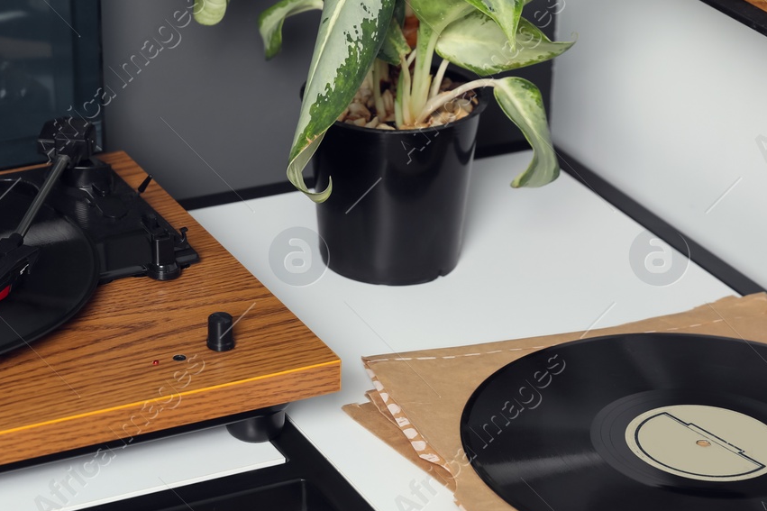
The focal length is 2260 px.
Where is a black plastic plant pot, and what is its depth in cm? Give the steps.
Position in the image: (397, 199)
Edge pixels: (347, 277), (481, 101)
Span in the image = √((481 − 347)² + (277 − 101)²) = 221 px
Actual span ≈ 16.1 cm
Depth = focal length × actual span ÷ span in the image = 2260 × 16.1 ÷ 221 = 164.6 cm
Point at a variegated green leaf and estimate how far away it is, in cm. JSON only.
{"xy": [346, 39], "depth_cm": 147.0}
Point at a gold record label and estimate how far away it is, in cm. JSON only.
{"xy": [705, 442], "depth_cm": 137.3}
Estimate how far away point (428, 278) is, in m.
1.671
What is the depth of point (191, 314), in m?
1.504
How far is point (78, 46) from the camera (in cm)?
175.9
